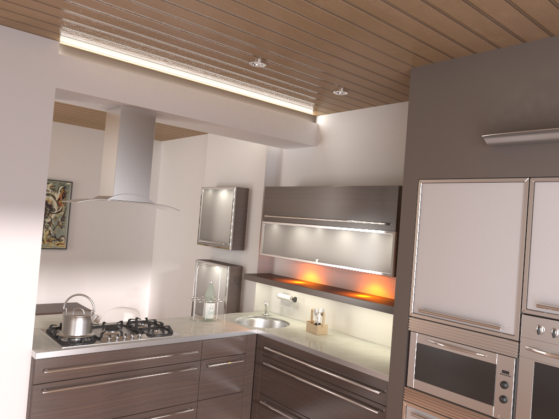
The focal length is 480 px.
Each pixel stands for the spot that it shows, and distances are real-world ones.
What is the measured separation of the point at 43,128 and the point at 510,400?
284 centimetres

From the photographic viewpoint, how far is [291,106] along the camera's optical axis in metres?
3.95

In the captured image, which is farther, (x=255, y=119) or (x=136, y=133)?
(x=255, y=119)

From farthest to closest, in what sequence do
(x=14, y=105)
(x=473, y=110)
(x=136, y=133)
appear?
(x=136, y=133), (x=14, y=105), (x=473, y=110)

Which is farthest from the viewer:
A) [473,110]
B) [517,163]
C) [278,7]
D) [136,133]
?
[136,133]

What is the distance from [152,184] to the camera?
21.0ft

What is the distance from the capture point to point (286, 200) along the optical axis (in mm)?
3985

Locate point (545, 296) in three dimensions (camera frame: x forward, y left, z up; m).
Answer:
(2.18, -1.20, -0.39)

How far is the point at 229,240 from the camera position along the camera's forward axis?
4.56 m

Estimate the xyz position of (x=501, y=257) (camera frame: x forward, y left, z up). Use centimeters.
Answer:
(234, -107, -23)

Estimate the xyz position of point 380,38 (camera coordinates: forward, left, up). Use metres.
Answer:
(2.41, -0.50, 0.85)

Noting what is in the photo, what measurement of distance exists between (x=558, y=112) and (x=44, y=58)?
271cm

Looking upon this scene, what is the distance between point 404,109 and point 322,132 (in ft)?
2.72

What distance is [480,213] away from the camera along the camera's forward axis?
2.44 metres

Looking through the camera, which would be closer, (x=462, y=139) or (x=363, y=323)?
(x=462, y=139)

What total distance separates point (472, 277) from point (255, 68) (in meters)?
1.77

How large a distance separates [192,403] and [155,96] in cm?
214

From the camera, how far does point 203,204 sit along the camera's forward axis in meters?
4.97

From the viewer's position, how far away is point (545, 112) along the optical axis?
2.23m

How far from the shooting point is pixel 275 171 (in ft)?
15.0

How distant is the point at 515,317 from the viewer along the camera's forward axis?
227 centimetres

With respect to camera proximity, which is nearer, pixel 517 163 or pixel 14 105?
pixel 517 163

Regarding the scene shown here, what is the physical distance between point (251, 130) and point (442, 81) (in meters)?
1.57
